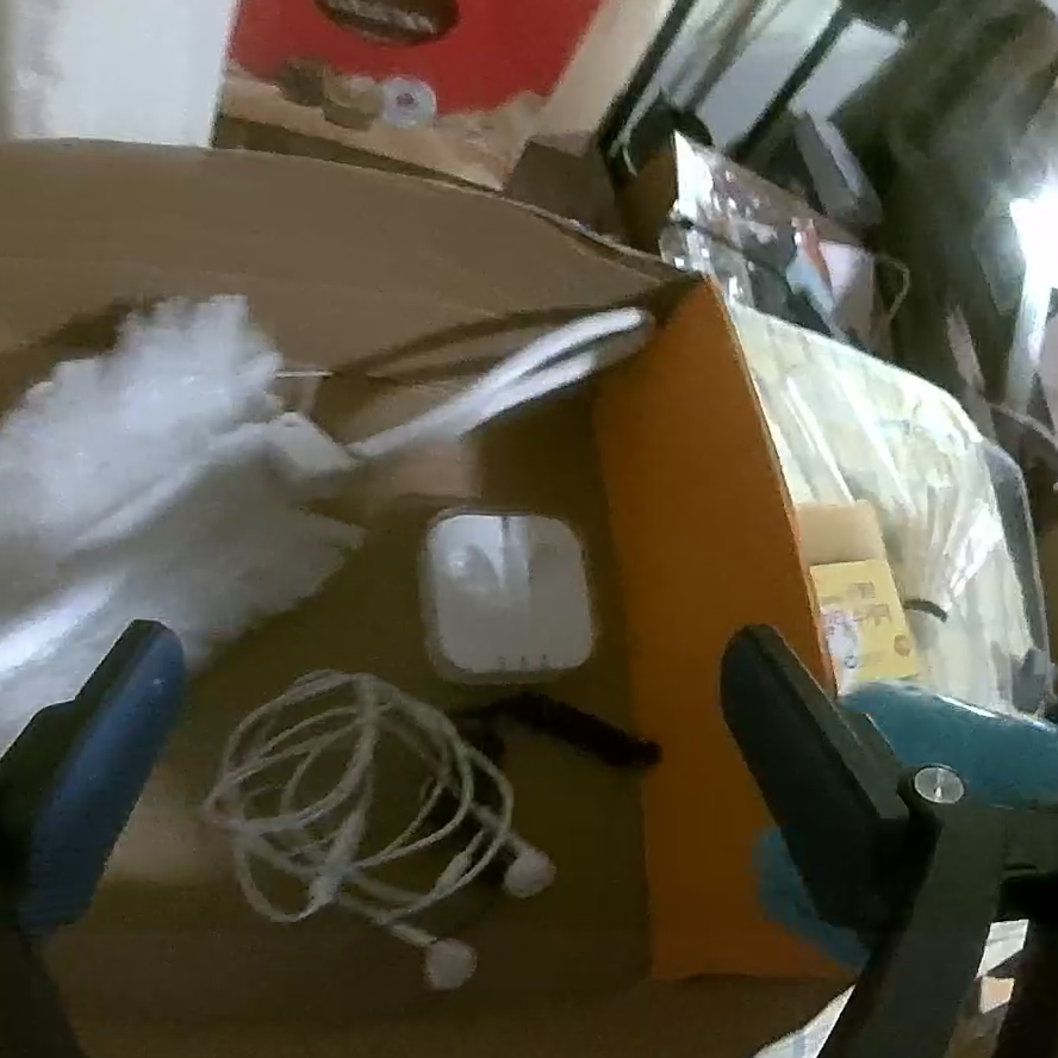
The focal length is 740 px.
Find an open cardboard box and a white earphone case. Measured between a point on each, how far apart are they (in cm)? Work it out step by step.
Open cardboard box: pixel (266, 236), depth ≈ 23.2 cm
White earphone case: pixel (508, 608), depth ≈ 24.5 cm
Difference in the image plane ≈ 14.8 cm
Depth difference = 24.5 - 23.2 = 1.3 cm
Straight-line distance = sqrt(difference in the image plane^2 + depth difference^2) = sqrt(14.8^2 + 1.3^2) = 14.9 cm
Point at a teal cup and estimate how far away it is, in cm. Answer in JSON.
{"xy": [1004, 742], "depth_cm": 9.9}
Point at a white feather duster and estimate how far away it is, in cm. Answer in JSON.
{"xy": [62, 498], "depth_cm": 16.9}
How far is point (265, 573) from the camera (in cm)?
22.0
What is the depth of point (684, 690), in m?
0.226
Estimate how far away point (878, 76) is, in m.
0.946
